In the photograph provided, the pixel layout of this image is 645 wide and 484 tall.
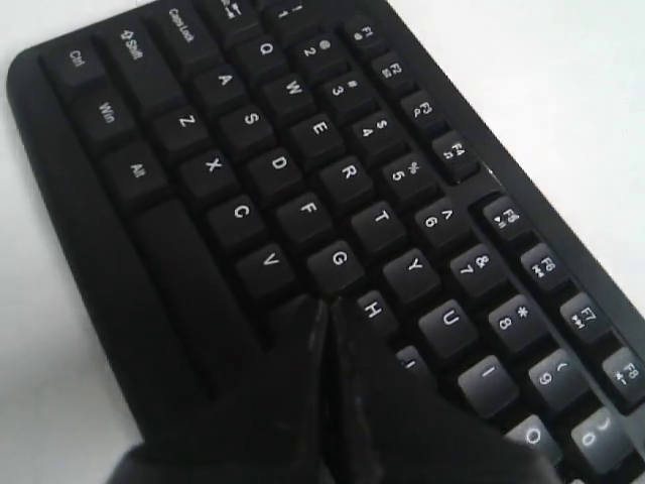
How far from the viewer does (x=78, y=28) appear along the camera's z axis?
196mm

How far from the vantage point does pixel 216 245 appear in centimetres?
15.2

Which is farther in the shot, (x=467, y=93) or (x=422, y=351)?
(x=467, y=93)

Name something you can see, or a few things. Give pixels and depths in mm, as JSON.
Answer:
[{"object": "keyboard", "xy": [303, 151], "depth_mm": 164}]

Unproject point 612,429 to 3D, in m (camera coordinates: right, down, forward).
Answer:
(0.081, 0.058, 0.140)

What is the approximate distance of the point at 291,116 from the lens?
0.558 feet

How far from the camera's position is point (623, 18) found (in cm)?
23.8

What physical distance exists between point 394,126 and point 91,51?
0.107 meters

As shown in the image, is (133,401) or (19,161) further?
(19,161)

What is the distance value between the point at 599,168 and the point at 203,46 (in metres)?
0.162

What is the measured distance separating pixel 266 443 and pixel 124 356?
99 mm

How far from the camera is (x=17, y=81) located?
0.562ft

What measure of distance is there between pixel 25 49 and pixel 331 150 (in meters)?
0.113

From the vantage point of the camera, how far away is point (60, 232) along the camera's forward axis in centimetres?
15.7

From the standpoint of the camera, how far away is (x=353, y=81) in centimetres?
17.6

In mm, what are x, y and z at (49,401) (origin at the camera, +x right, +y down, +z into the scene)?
(-80, 53, 148)

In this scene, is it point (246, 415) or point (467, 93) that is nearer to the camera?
point (246, 415)

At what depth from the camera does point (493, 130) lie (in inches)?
7.98
